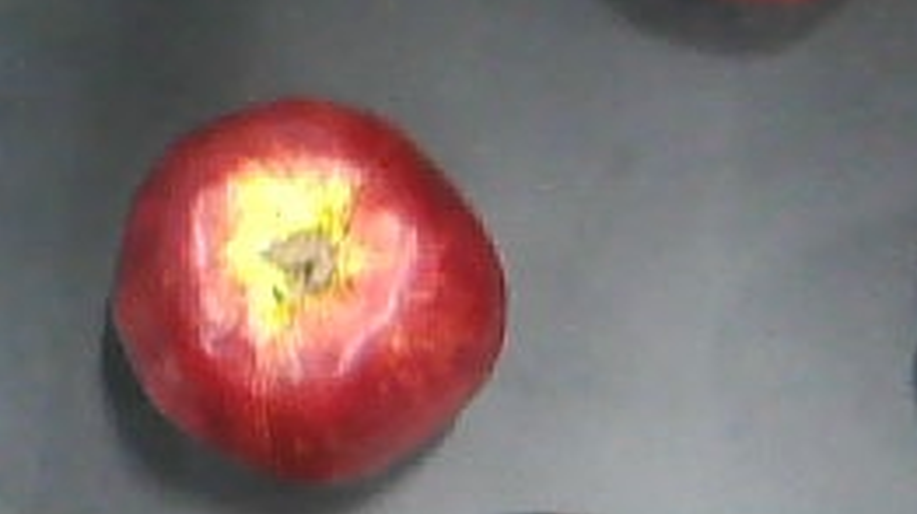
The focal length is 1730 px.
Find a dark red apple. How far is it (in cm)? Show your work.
Position in the image: (313, 302)
Endpoints: (164, 153), (439, 428)
Apparent span = sqrt((439 - 164)**2 + (428 - 153)**2) = 389 px
True span ~ 7.2 cm
Distance from the camera = focal length * true span / apparent span = 1730 * 7.2 / 389 = 32.0 cm
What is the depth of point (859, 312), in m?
0.373
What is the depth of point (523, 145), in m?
0.385
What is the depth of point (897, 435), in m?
0.367
